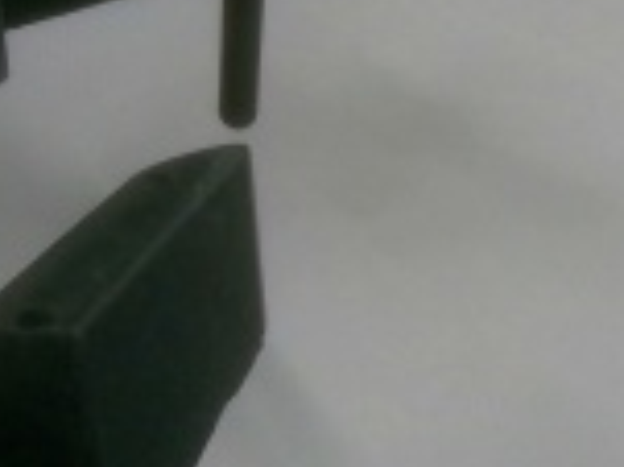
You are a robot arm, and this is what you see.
Q1. Along the viewing direction, how far away is the brush handle at x=241, y=18? (Unit: centimetres)
A1. 26.3

Q2. Can you measure the brush handle at x=241, y=18 to pixel x=142, y=142? (Unit: centimetres)
A2. 17.6

Q3. Has pixel x=295, y=117 got more than 90 cm of space between it and the camera? (yes/no)
A3. no

Q4. What is the depth value of pixel x=402, y=101? (Unit: centimetres)
A4. 41.7

Q5. how far away is pixel x=35, y=55 from the camera in this shot
(Unit: centimetres)
A5. 52.9

Q6. Between pixel x=609, y=30 and pixel x=295, y=117, how far is it? (Unit: centimetres)
A6. 16.4

Q7. How far away does pixel x=237, y=51 sit from the point where this was shot? (Unit: centimetres)
A7. 27.0

